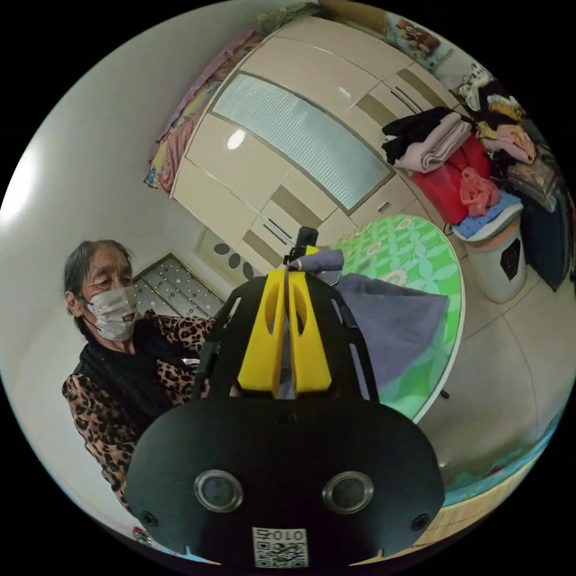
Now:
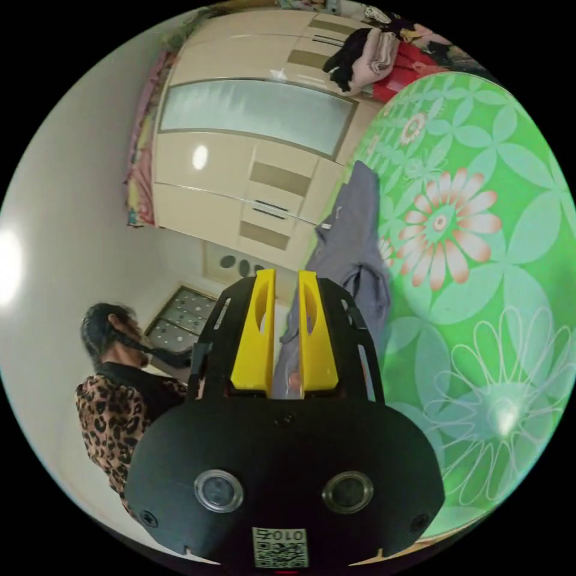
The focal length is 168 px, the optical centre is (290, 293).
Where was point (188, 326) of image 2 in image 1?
[163, 294]
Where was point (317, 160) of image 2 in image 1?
[335, 209]
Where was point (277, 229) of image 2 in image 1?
[277, 250]
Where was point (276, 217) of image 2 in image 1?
[280, 240]
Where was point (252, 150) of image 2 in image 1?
[283, 174]
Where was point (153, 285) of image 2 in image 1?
[142, 244]
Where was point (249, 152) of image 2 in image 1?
[280, 174]
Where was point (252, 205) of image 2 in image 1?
[264, 221]
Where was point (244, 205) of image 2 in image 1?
[257, 218]
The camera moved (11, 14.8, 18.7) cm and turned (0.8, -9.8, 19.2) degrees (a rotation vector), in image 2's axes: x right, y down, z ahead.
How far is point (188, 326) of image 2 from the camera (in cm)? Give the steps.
In image 1: (163, 294)
Lens distortion: too large to triangulate
Depth ~ 223.9 cm
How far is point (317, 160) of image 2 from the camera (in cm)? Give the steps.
In image 1: (335, 209)
Lens distortion: too large to triangulate
Depth ~ 85.0 cm
